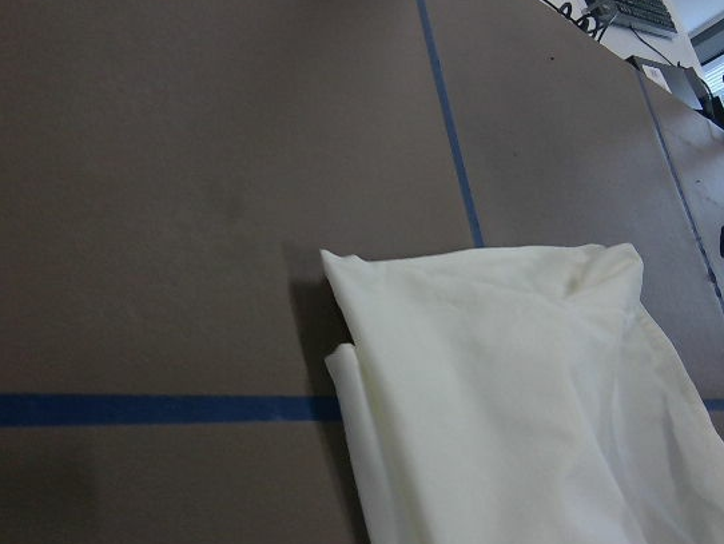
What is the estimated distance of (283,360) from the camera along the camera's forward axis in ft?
0.901

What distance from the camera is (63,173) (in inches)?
9.54

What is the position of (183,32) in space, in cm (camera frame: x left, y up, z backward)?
(9.1, 12.2, -31.4)

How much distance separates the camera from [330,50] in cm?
38.9

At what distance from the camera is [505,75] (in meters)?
0.536

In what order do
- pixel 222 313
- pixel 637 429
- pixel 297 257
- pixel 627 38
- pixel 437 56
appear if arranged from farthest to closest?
pixel 627 38, pixel 437 56, pixel 637 429, pixel 297 257, pixel 222 313

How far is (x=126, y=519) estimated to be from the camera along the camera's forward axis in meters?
0.208

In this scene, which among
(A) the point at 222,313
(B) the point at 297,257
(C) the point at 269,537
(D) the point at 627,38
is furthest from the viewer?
(D) the point at 627,38

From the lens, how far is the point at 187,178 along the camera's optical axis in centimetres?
28.0

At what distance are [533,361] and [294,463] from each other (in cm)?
17.3

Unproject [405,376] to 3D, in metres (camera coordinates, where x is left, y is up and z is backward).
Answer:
(-0.021, -0.050, -0.300)

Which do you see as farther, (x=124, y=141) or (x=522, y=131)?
(x=522, y=131)

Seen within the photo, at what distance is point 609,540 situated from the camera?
0.351 m

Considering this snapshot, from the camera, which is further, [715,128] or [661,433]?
[715,128]

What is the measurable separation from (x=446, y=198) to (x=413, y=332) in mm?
121

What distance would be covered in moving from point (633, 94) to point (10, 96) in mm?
692

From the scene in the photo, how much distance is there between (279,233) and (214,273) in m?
0.045

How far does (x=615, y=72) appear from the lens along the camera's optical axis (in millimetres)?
724

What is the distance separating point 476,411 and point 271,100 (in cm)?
19.8

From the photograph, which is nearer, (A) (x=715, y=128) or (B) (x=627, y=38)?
(A) (x=715, y=128)

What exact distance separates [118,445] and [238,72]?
20.2 centimetres

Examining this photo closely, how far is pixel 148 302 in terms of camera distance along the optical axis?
0.244m

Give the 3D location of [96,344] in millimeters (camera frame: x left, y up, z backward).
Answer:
(97, -26, -225)
